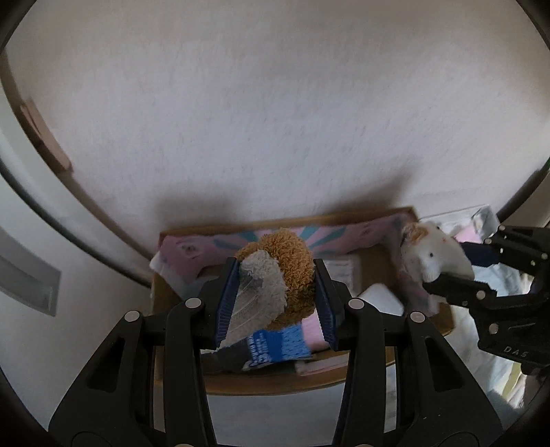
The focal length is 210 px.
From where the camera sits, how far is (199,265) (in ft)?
0.925

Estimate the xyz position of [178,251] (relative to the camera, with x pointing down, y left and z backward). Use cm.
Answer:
(3.8, 12.3, -25.1)

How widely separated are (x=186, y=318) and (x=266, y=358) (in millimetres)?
176

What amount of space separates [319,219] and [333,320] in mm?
177

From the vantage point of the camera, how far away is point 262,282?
0.113m

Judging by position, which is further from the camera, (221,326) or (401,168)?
(401,168)

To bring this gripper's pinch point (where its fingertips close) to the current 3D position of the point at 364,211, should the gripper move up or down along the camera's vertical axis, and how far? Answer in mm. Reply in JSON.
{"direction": "up", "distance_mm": 48}

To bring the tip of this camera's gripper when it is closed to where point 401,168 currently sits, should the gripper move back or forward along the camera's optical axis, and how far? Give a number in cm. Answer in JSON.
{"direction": "forward", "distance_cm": 6.3}

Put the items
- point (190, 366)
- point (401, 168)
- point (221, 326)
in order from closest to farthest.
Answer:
point (190, 366)
point (221, 326)
point (401, 168)

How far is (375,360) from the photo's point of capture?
0.050m

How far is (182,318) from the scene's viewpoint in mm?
69

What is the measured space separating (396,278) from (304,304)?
0.237 metres

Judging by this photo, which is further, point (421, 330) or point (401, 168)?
point (401, 168)

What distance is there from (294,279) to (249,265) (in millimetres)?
27

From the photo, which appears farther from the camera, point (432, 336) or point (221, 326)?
point (221, 326)

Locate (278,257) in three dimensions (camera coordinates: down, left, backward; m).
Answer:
(0.020, -0.002, -0.118)

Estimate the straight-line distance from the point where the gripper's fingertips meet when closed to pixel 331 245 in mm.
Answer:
169

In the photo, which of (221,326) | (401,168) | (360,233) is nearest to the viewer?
(221,326)

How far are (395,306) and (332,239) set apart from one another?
130mm

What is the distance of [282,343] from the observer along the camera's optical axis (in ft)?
0.684

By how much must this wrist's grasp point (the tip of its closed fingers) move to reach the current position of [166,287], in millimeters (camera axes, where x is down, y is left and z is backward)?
(51, 141, -111)

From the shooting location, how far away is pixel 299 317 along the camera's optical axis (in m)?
0.114

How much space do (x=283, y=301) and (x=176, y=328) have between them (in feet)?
0.203

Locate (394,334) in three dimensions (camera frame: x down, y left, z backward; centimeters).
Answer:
(4.4, -4.7, -6.5)

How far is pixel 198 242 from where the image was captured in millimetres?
246

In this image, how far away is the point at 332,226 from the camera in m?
0.251

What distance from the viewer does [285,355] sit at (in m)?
0.201
